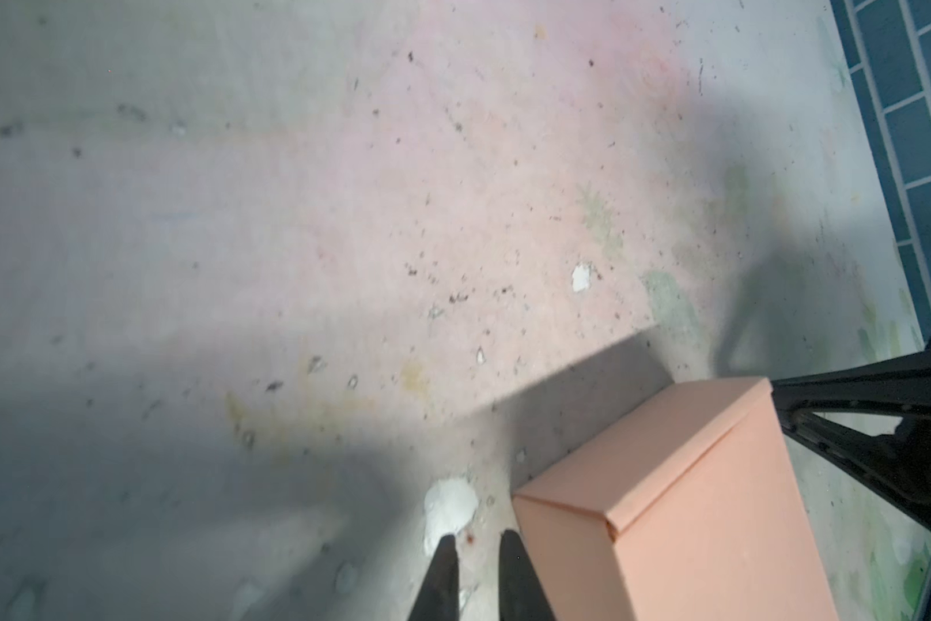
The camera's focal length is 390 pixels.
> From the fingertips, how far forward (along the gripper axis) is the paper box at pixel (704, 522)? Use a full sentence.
Counting only the direction the gripper points, the paper box at pixel (704, 522) is ahead of the jaw tips by 1.8 cm.
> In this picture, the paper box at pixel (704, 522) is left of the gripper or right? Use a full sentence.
To grasp the paper box at pixel (704, 522), the jaws have to slide right.
